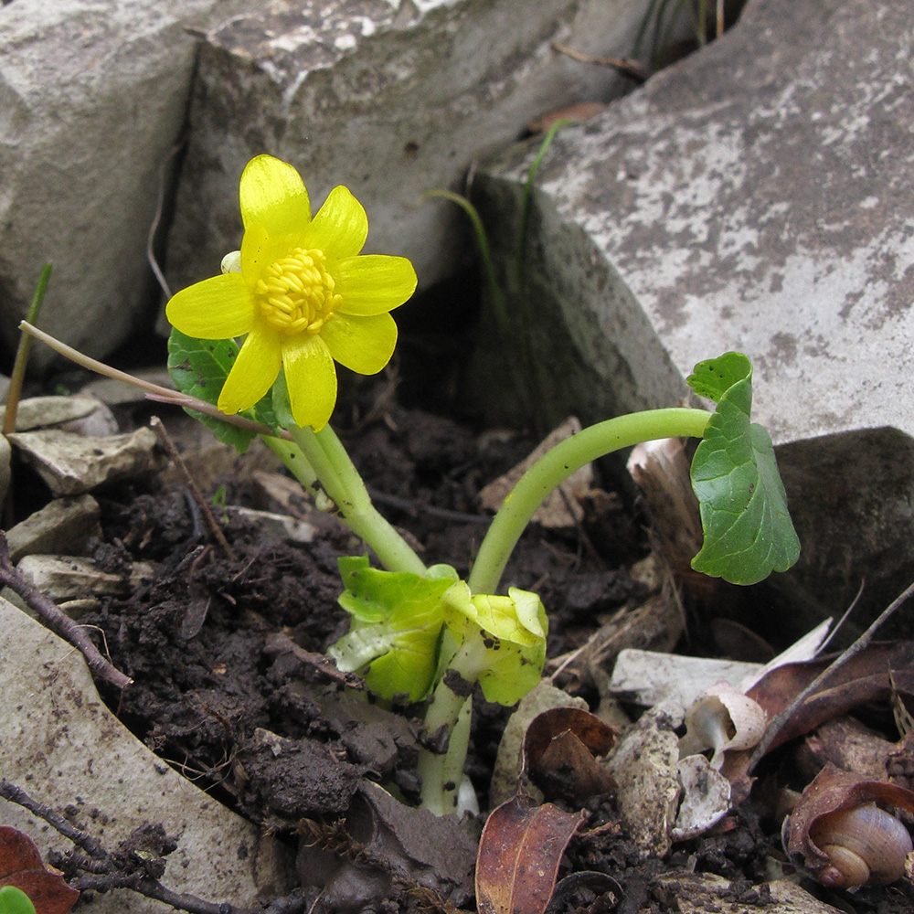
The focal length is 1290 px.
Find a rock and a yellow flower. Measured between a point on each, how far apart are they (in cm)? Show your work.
Rock: at (649, 778), depth ≈ 14.5 cm
Yellow flower: at (297, 295), depth ≈ 13.2 cm
Offset across the image ≈ 6.5 cm
Depth offset = 14.5 − 13.2 = 1.3 cm
Total distance = √(offset across the image² + depth offset²) = √(6.5² + 1.3²) = 6.6 cm
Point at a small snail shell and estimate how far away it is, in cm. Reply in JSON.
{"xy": [722, 723], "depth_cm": 14.9}
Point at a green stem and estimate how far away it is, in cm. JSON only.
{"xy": [564, 469], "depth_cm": 14.1}
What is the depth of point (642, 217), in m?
0.188
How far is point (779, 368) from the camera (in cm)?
16.4
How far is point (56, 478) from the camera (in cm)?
15.3
